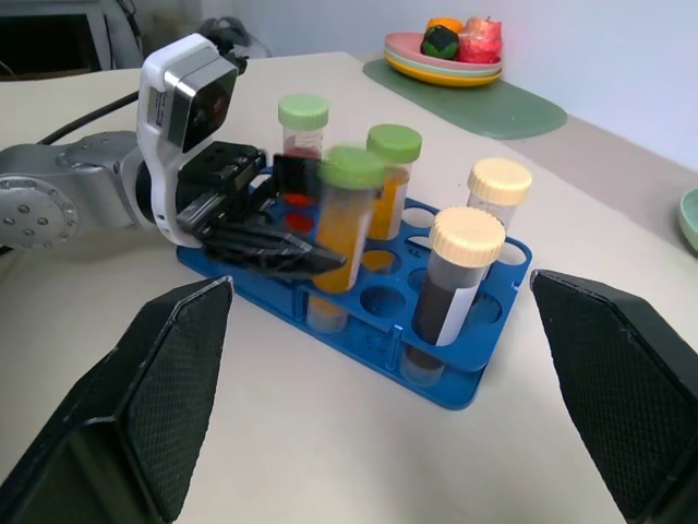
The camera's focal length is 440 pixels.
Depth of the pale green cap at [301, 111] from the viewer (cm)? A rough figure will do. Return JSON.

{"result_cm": 29}

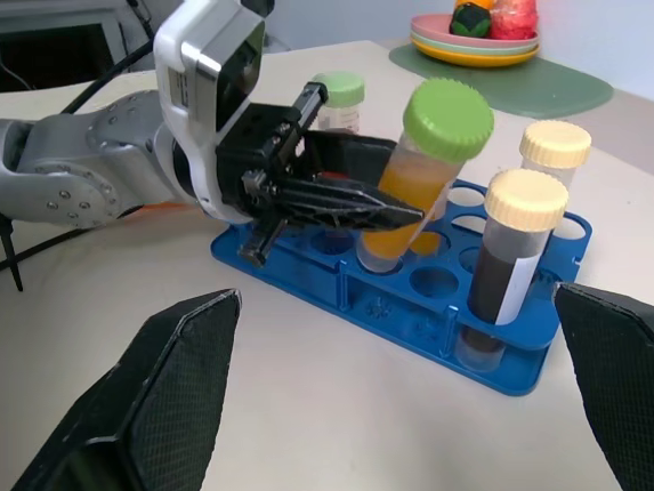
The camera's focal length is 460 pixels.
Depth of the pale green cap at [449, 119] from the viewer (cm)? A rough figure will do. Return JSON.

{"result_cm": 19}

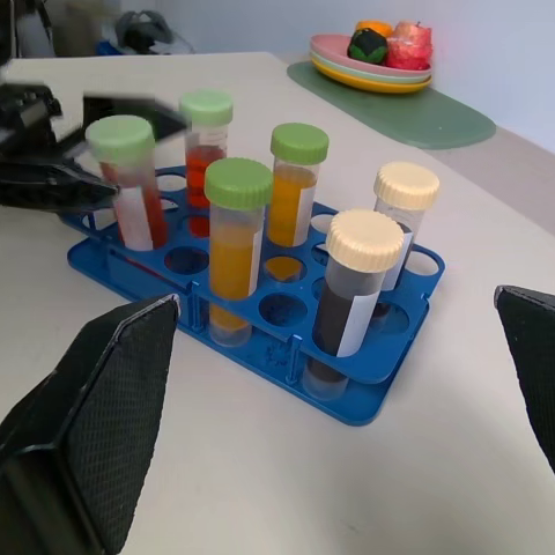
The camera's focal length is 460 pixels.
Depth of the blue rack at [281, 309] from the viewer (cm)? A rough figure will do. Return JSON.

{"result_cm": 27}

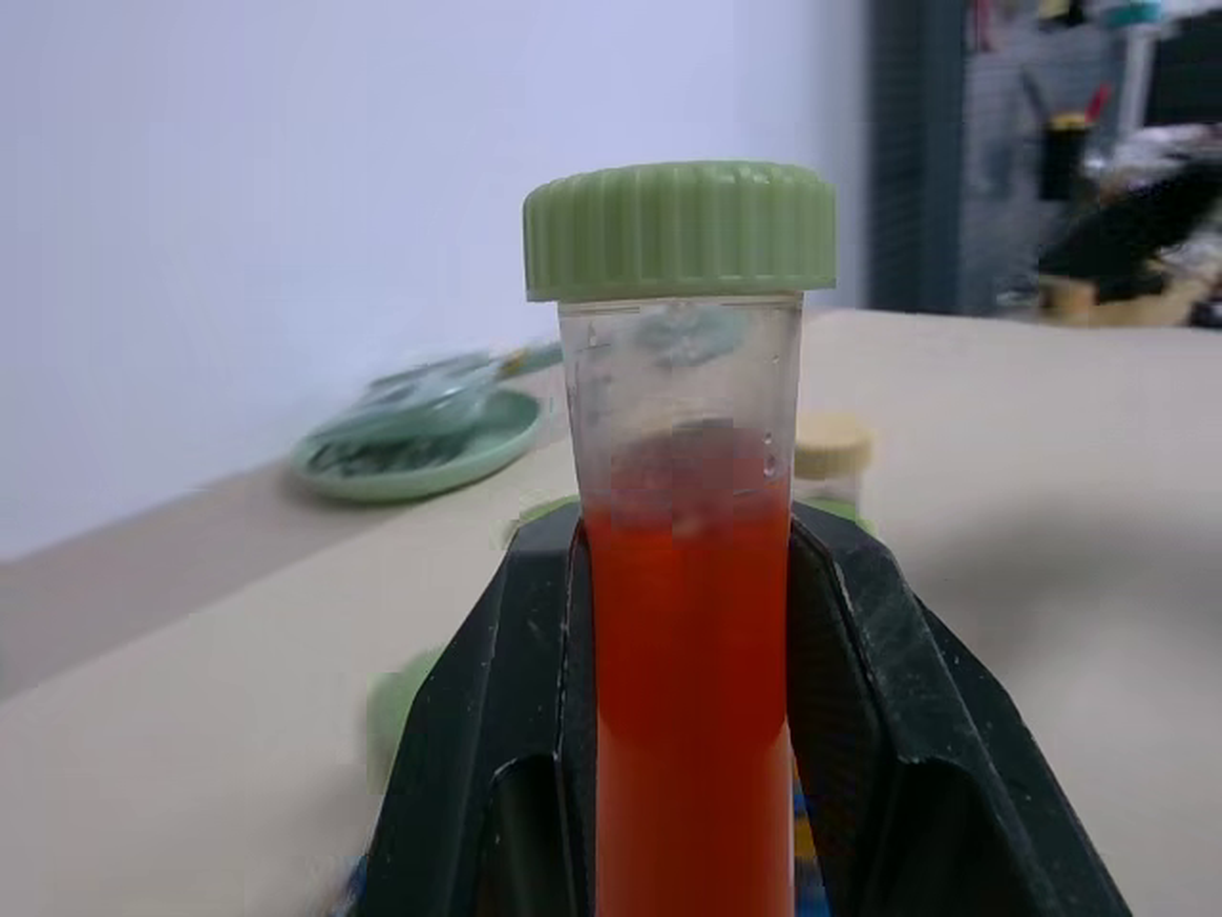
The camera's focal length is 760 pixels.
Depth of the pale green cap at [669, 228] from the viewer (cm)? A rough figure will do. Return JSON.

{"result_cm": 7}

